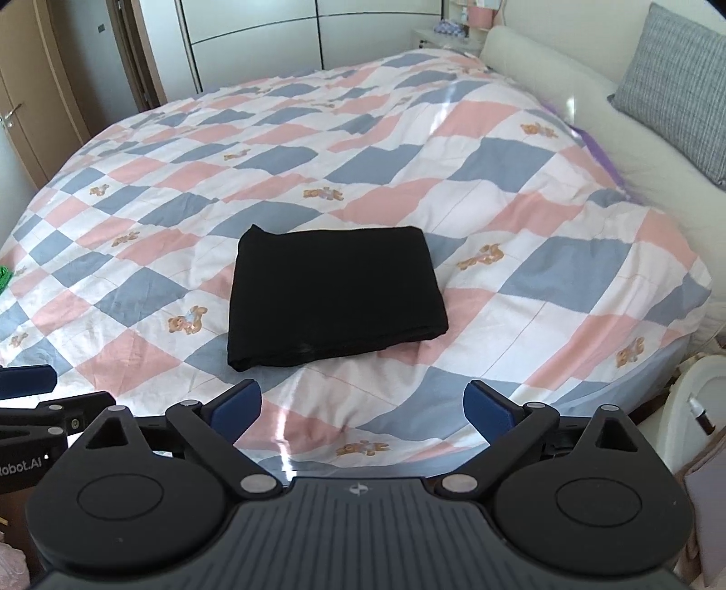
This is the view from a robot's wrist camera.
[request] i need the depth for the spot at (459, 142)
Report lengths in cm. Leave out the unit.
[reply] 57.9
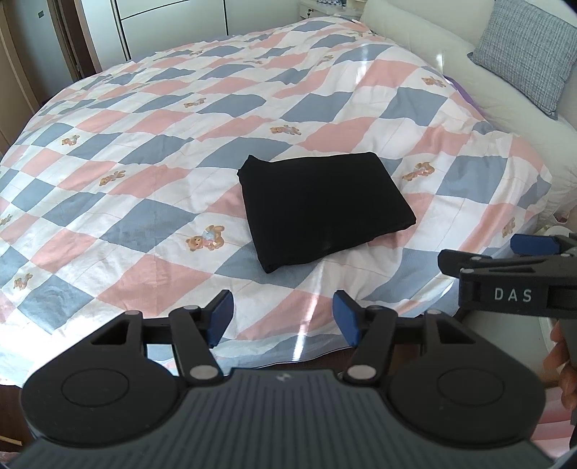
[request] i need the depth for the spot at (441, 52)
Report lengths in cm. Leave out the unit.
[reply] 77.0
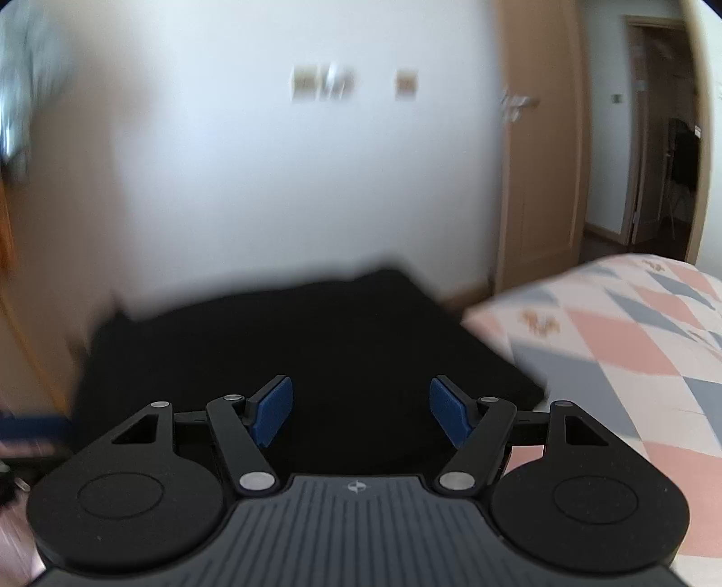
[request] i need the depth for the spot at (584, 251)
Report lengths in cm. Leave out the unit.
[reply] 213.3
